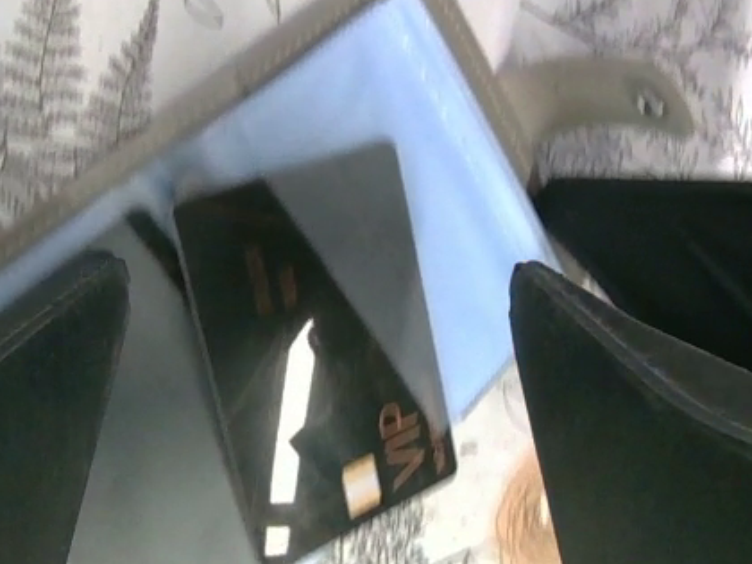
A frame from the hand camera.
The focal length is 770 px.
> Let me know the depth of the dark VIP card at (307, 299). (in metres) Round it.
0.17 metres.
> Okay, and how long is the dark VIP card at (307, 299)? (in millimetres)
It's about 84 millimetres long.
